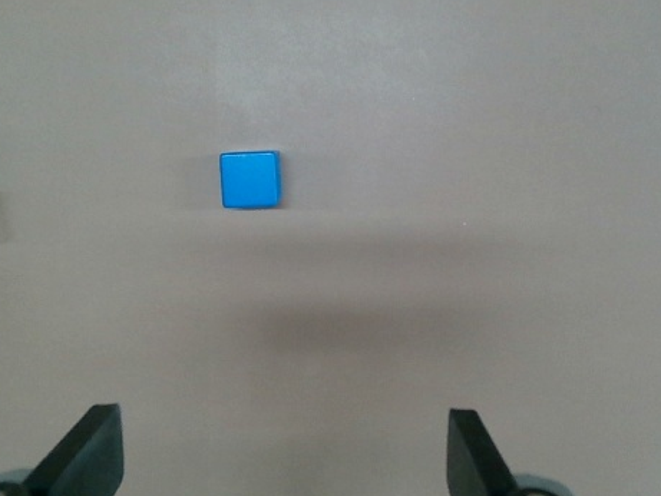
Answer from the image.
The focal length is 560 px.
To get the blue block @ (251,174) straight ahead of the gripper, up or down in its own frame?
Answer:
up
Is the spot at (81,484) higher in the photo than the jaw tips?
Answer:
nope
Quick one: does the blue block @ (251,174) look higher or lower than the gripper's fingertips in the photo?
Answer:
higher
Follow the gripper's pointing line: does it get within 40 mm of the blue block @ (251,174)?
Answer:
nope
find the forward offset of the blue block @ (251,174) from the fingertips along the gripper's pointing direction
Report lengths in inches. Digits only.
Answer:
13.8
